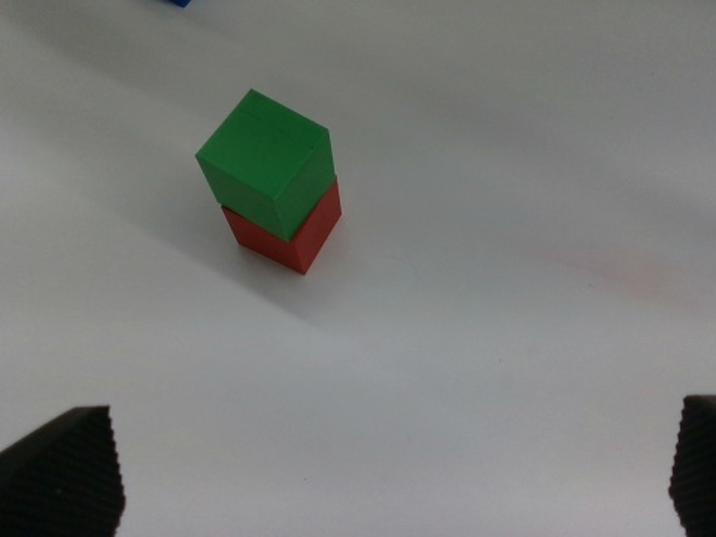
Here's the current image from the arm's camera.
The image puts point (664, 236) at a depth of 42.9 cm.
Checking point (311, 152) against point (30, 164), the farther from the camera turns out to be point (30, 164).
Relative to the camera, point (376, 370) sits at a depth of 40.5 cm.
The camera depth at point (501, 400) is 39.6 cm.
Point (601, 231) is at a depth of 43.2 cm.
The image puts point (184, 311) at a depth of 42.4 cm.
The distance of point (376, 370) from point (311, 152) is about 14.0 cm.
